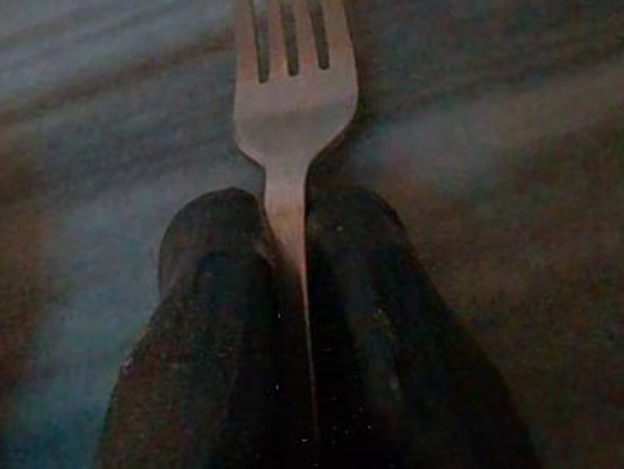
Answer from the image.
Q1. Find the depth of the silver fork at pixel column 292, row 104. Answer in a sentence.
A1. In camera coordinates, the silver fork at pixel column 292, row 104 has a depth of 5.0 in.

Q2. Nearer to camera: the spot at column 315, row 310, or the spot at column 93, row 158? Answer in a sentence.
A2. Of the spot at column 315, row 310 and the spot at column 93, row 158, the shallower in depth is the spot at column 315, row 310.

Q3. Distance of the spot at column 389, row 213 from the lens? Answer in a sentence.
A3. The camera depth at the spot at column 389, row 213 is 3.9 in.

